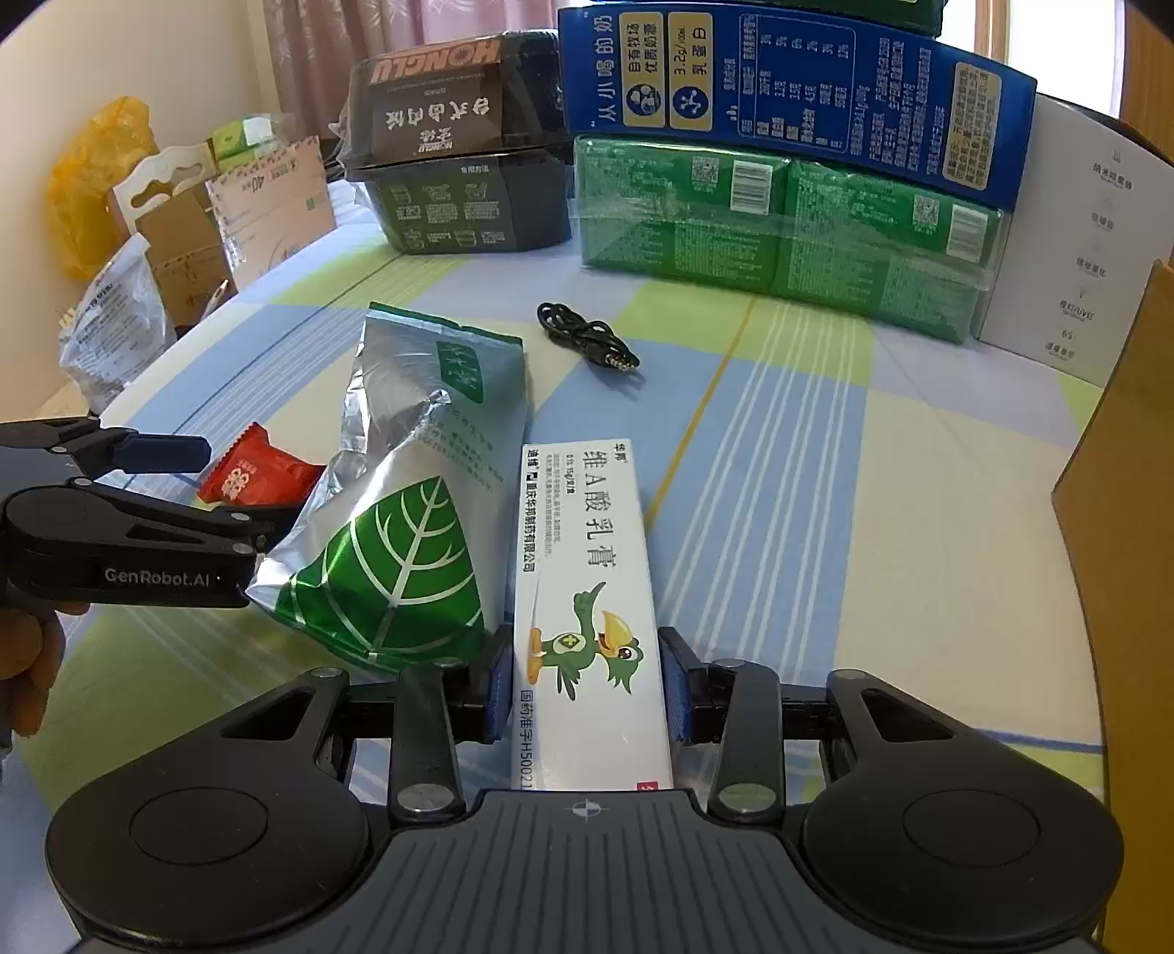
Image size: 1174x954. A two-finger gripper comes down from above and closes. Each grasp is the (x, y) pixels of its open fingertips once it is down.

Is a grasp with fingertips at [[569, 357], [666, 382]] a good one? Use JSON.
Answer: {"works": false, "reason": "slips"}

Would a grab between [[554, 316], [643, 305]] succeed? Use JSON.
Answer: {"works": false, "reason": "finger_hits_object"}

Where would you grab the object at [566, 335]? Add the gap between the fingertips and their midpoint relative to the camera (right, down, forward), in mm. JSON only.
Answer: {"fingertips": [[553, 366], [624, 330]], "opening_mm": 49, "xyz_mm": [1, -84, 274]}

